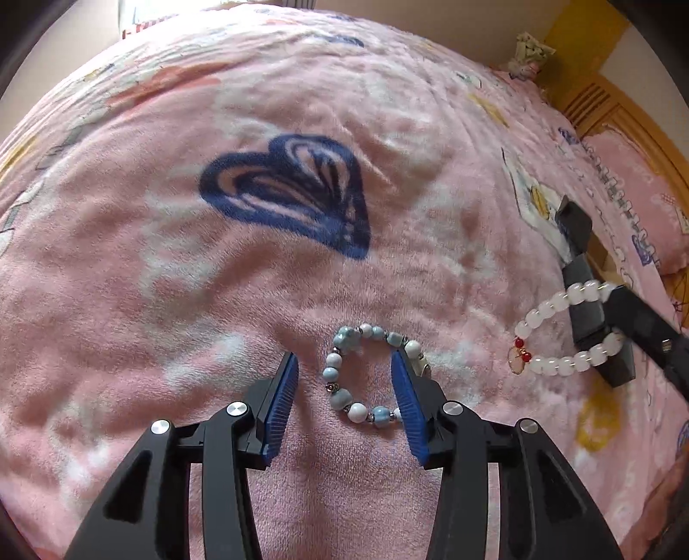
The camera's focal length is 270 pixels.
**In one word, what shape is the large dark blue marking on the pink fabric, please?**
Heart

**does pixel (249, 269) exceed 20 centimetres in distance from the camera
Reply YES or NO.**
NO

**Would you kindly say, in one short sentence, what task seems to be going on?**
A gripper seems to be about to pick up a beaded bracelet from a bed.

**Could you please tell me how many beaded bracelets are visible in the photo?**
Two bracelets.

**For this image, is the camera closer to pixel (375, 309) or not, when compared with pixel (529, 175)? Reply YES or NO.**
YES

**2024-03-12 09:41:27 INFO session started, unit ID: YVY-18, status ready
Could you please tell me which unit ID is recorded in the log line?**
The unit ID recorded is YVY-18.

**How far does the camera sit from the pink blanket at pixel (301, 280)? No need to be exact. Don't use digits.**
fifteen centimetres

